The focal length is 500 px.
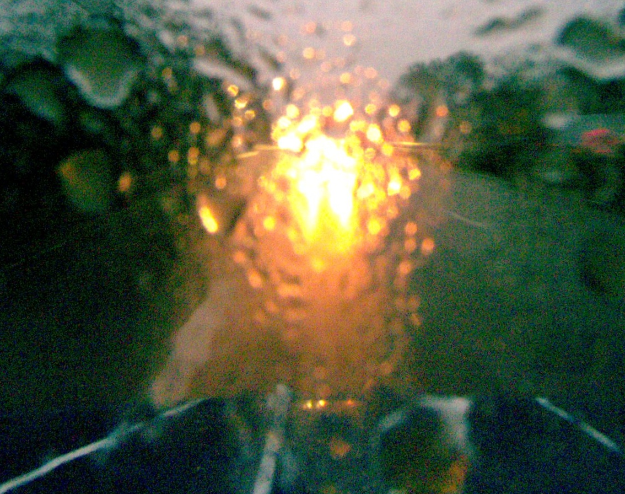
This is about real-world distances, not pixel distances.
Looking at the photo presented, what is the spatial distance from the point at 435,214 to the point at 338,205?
251 cm

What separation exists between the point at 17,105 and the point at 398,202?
16787mm

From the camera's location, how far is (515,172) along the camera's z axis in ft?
62.9

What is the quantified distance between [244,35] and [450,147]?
48.3 meters

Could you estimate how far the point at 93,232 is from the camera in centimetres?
1030

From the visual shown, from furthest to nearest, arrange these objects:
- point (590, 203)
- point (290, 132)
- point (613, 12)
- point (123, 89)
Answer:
point (613, 12)
point (123, 89)
point (590, 203)
point (290, 132)

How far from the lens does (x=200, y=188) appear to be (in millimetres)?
18868

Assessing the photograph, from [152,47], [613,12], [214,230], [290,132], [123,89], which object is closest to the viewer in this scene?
[290,132]

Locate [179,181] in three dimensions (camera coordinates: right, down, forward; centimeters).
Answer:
(-590, -290, 2164)

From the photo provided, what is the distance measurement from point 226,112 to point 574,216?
2706 inches

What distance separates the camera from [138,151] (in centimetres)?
3220

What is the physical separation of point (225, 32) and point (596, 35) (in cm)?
4343

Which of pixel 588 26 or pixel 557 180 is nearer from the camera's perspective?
pixel 557 180

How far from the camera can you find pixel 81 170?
22.6m

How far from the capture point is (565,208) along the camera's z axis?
449 inches

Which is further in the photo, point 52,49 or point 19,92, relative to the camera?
point 52,49

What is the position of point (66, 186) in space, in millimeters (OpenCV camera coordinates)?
(-10967, -2697, 21675)

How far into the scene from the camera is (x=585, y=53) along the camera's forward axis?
141ft

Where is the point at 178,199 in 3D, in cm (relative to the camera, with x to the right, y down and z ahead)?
(-417, -148, 1532)

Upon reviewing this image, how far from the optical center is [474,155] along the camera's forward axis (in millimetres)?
22860

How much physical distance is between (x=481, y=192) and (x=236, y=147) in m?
61.4

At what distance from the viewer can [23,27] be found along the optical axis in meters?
27.4

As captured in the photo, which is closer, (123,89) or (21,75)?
(21,75)
